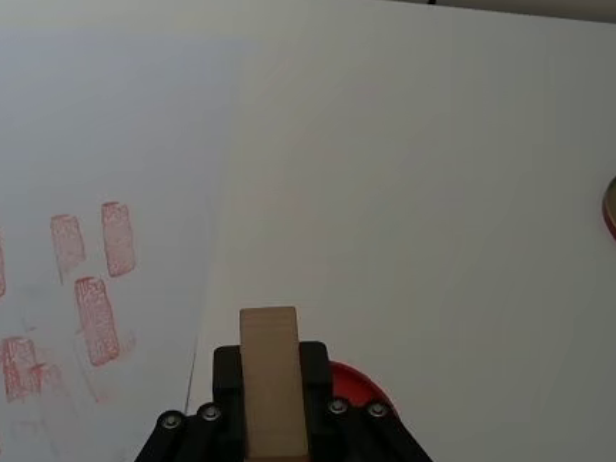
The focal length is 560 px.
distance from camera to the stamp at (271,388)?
0.161 metres

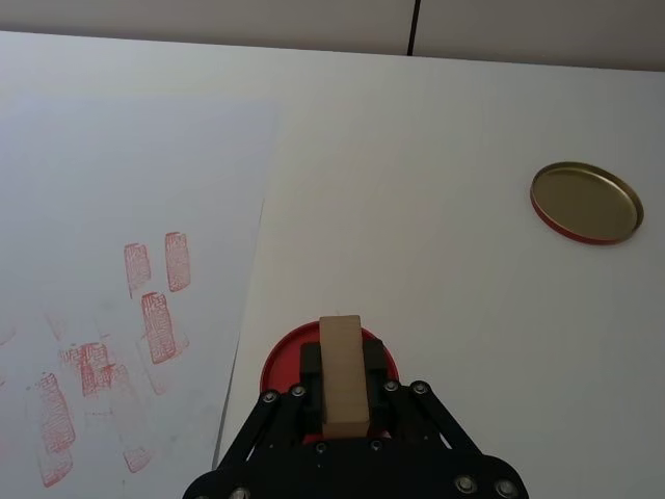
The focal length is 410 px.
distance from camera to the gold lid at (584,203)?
0.247 metres

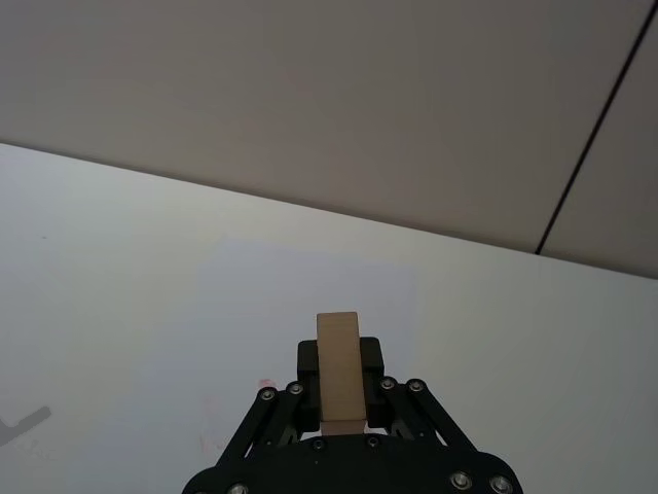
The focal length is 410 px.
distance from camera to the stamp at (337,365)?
0.161 metres

